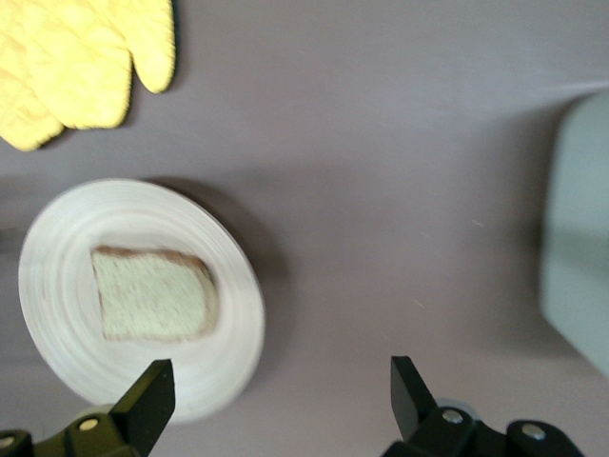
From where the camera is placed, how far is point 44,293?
44.1cm

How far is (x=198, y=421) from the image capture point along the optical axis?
497 mm

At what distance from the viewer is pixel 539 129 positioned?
35.5cm

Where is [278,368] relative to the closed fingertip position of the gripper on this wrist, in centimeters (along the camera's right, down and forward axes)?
(-2.5, 11.4, 29.6)

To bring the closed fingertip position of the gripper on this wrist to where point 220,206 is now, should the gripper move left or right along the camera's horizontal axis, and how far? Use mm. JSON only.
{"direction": "left", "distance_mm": 88}

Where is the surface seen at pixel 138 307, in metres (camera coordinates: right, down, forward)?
(-0.202, 0.094, 0.440)

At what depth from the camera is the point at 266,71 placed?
0.375m

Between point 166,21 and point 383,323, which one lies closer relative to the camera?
point 166,21

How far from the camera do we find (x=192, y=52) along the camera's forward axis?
0.378 m

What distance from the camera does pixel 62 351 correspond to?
45.6 centimetres

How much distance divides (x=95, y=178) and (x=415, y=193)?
14.38 inches

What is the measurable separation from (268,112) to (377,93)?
112 millimetres

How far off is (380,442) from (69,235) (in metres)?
0.453

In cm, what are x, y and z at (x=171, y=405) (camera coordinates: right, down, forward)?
(-5.5, 7.1, 14.8)

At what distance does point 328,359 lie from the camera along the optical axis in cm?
44.6

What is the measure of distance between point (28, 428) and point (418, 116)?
677mm

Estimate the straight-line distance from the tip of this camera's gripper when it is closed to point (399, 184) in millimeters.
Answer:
268

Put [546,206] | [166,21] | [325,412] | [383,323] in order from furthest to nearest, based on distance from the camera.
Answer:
1. [325,412]
2. [383,323]
3. [546,206]
4. [166,21]

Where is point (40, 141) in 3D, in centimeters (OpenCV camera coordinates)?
(-30.0, -10.0, 41.0)

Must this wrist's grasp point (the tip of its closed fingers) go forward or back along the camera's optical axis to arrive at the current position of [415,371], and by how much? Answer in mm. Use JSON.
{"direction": "back", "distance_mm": 31}

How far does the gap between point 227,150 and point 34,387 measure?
1.456ft

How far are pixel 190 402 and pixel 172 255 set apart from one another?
0.189m

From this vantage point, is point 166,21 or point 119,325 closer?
point 166,21

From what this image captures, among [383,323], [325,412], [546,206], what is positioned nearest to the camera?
[546,206]

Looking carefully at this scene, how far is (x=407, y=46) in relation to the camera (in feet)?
1.157

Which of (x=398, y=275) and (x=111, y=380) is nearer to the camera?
(x=398, y=275)

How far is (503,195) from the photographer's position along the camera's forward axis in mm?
374
